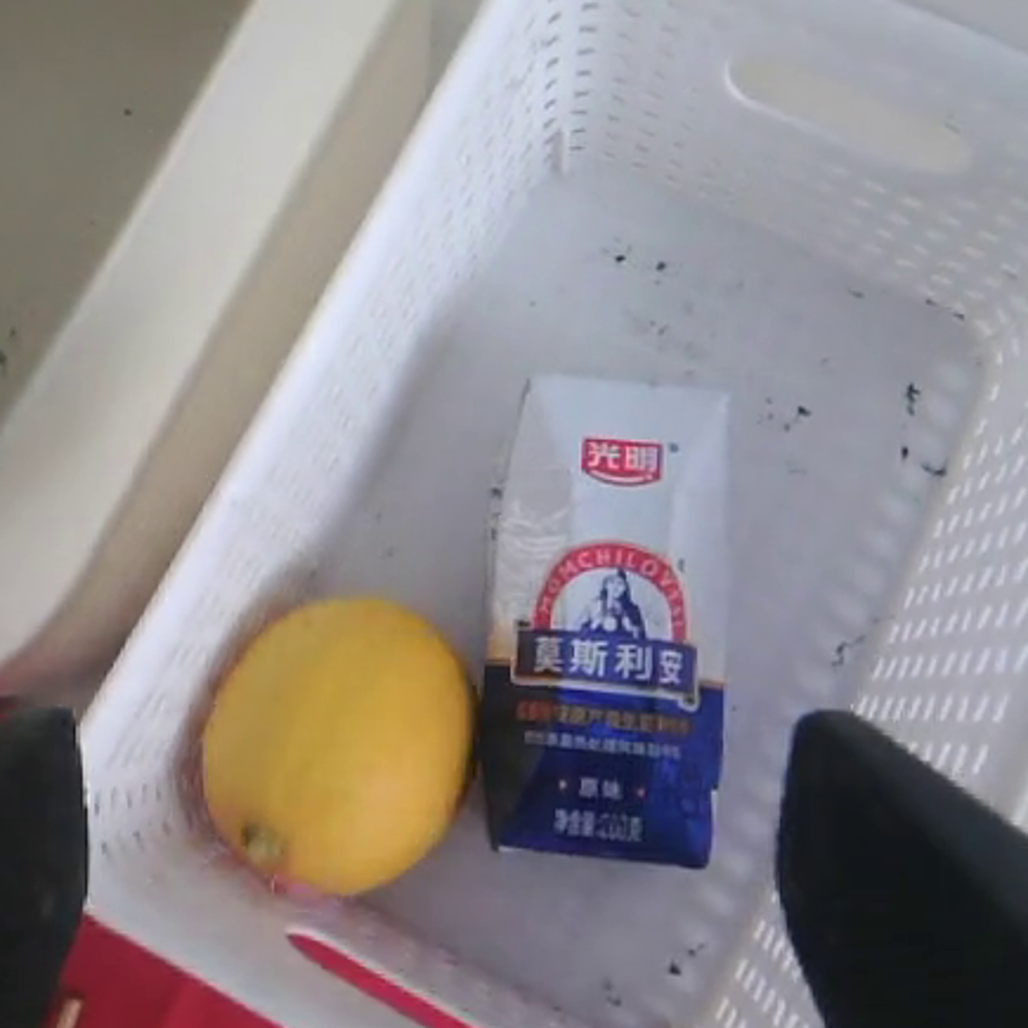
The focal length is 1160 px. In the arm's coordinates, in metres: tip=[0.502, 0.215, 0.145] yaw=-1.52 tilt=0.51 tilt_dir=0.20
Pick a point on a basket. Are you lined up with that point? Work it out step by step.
Basket: pixel (710, 166)
Going straight down, the gripper lands at: (476, 718)
Gap right in the picture: about 0.056 m
Gap up in the picture: about 0.133 m
Picture right, in the arm's axes = (cos(yaw), sin(yaw)) = (cos(-1.52), sin(-1.52)) = (0.051, -0.999)
Picture up, in the arm's axes = (-sin(yaw), cos(yaw)) = (0.999, 0.051)
Move = gap right * picture right + gap up * picture up = 0.056 * (0.051, -0.999) + 0.133 * (0.999, 0.051) = (0.136, -0.049) m
Goal = tip + move = (0.502, 0.215) + (0.136, -0.049) = (0.638, 0.166) m
Length of the move = sqrt(0.136^2 + (-0.049)^2) = 0.145 m
Lined up (within 0.02 m)? 0.145 >= 0.02, so no
